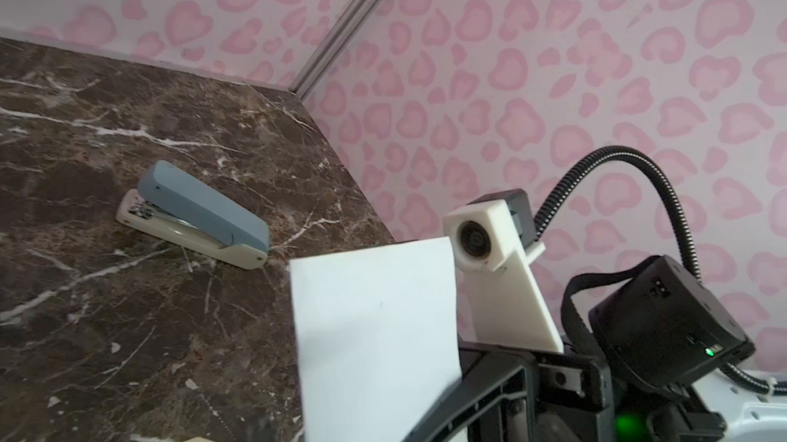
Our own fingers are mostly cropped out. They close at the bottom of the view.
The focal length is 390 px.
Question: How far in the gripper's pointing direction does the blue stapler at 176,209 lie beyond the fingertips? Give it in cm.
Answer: 29.3 cm

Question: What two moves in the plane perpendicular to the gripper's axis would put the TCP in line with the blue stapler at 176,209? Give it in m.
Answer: 0.223 m left, 0.083 m down

